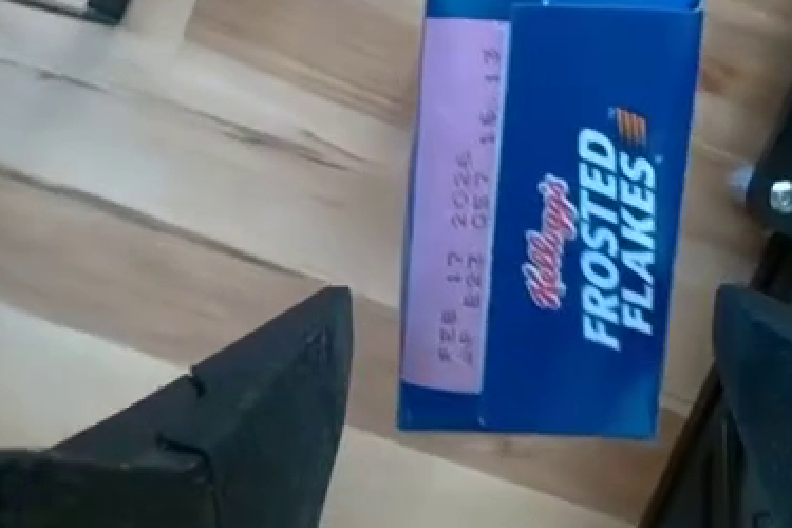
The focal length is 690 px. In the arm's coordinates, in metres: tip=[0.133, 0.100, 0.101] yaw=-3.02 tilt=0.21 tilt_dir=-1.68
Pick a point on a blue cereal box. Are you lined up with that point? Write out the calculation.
Blue cereal box: at (556, 281)
Spot straight below the gripper: (546, 315)
Gap right in the image ≈ 0.000 m
Gap up in the image ≈ 0.008 m
Image right, in the arm's axes = (cos(yaw), sin(yaw)) = (cos(-3.02), sin(-3.02)) = (-0.993, -0.121)
Image up, in the arm's axes = (-sin(yaw), cos(yaw)) = (0.121, -0.993)
Move = gap right × image right + gap up × image up = 0.000 × (-0.993, -0.121) + 0.008 × (0.121, -0.993) = (0.001, -0.008) m
Goal = tip + move = (0.133, 0.100) + (0.001, -0.008) = (0.134, 0.092) m
Distance to move = √(0.001² + (-0.008)²) = 0.008 m
Lined up (within 0.02 m)? 0.008 < 0.02, so yes
